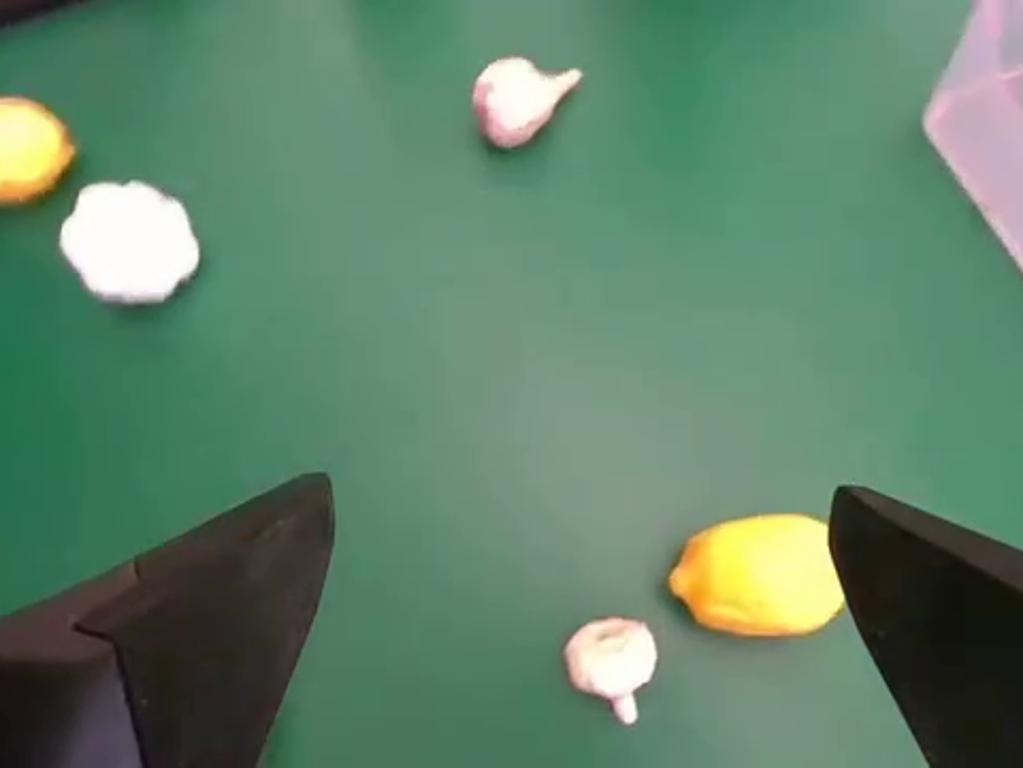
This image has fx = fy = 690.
(1) At what distance from the camera does the lemon at (757, 583) appear? No need to be exact.
Solution: From the lens, the lemon at (757, 583) is about 10 inches away.
(2) Which is further into the scene, the white bulb at (126, 237) or the small garlic bulb at (610, 649)?
Solution: Comparing how far the white bulb at (126, 237) and the small garlic bulb at (610, 649) are from the camera, the farther is the white bulb.
(3) Check whether the width of the small garlic bulb at (610, 649) is under 0.6 inches. (yes/no)
Solution: no
